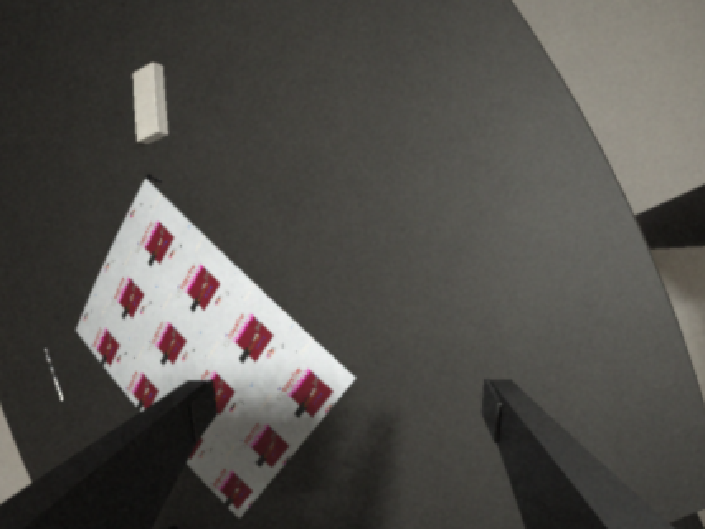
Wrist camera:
Work out how far the spot at (223, 362) is from the block near (151, 103). (Unit: cm) 26.9 cm
Looking at this photo, what's the depth of the block near (151, 103)? (Unit: cm) 46.0 cm
between the spot at (392, 184) and the spot at (164, 194) which is further from camera the spot at (164, 194)
What is the Euclidean distance between the spot at (700, 296) and the spot at (603, 395)? (Unit: cm) 100.4 cm
Checking: how far is the spot at (700, 296) from my camera right now? (Unit: cm) 105.4 cm
